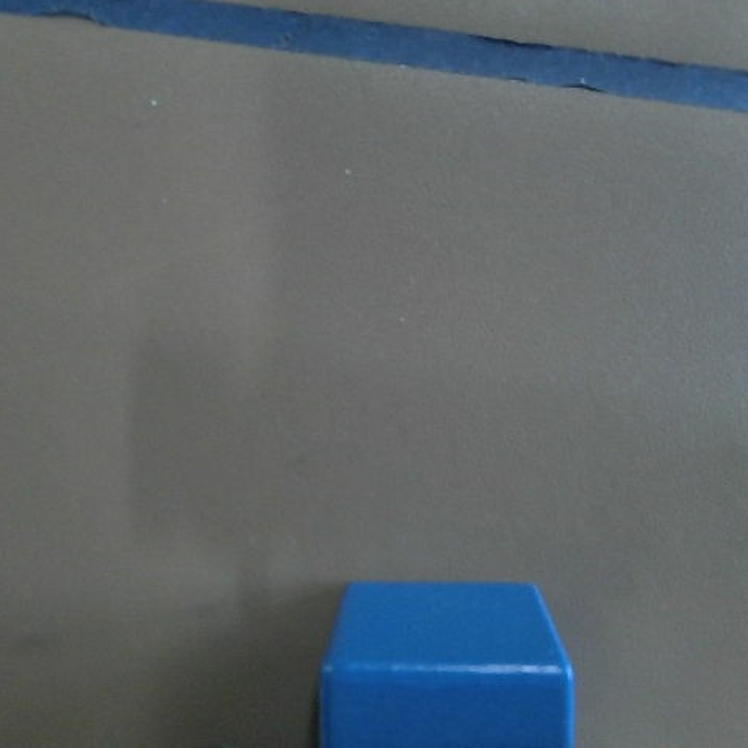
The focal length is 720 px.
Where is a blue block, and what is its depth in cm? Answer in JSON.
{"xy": [451, 665], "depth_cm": 14.6}
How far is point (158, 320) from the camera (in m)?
0.19
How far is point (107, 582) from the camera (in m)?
0.20
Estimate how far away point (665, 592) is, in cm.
18.9
